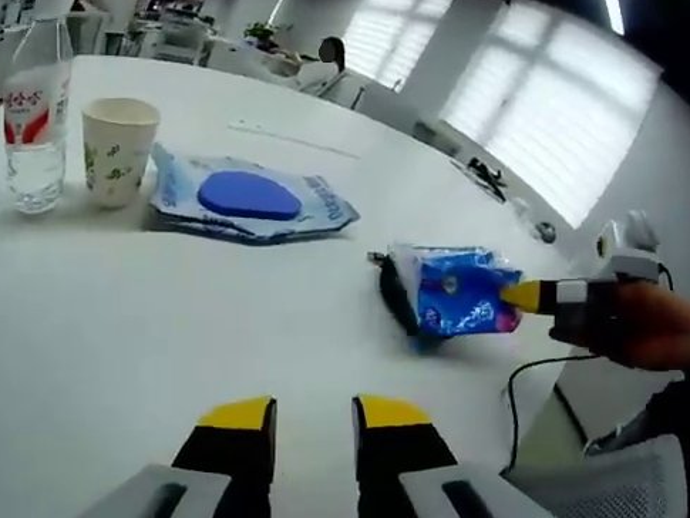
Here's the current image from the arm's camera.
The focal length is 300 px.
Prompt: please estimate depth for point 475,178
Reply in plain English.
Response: 146.6 centimetres from the camera.

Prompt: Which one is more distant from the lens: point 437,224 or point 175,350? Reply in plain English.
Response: The farther one is point 437,224.

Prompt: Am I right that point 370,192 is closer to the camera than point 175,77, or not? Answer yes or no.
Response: yes

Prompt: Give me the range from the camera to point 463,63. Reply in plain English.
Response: It's about 252.3 centimetres away.

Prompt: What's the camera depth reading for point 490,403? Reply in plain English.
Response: Estimated at 24.9 centimetres.

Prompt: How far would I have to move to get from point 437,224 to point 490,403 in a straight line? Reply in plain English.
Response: My estimate is 36.3 centimetres.

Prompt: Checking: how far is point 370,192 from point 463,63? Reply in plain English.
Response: Around 308.2 centimetres, point to point.

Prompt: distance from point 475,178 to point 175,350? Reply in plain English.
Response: Just about 161.5 centimetres.

